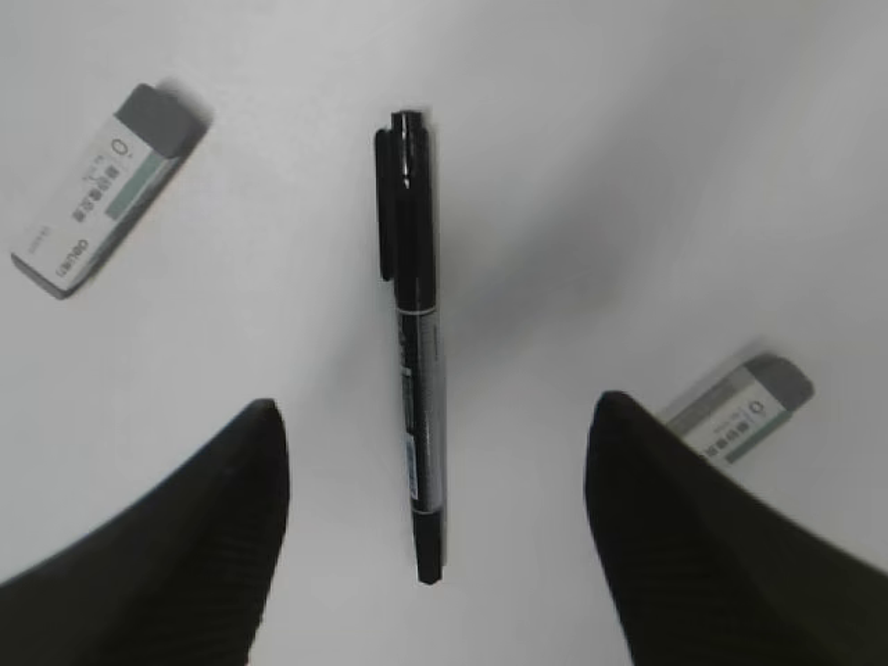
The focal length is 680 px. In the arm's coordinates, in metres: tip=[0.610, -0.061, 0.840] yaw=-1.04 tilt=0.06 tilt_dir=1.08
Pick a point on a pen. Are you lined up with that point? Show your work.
Pen: pixel (403, 146)
Where the gripper would land: (443, 322)
Error right in the picture ~ -0.010 m
Error up in the picture ~ 0.045 m
Picture right, in the arm's axes = (cos(yaw), sin(yaw)) = (cos(-1.04), sin(-1.04)) = (0.506, -0.862)
Picture up, in the arm's axes = (-sin(yaw), cos(yaw)) = (0.862, 0.506)
Move = error right * picture right + error up * picture up = -0.010 * (0.506, -0.862) + 0.045 * (0.862, 0.506) = (0.034, 0.031) m
Goal = tip + move = (0.610, -0.061) + (0.034, 0.031) = (0.644, -0.030) m
Length of the move = sqrt(0.034**2 + 0.031**2) = 0.046 m
Lined up (within 0.02 m)? 0.046 >= 0.02, so no
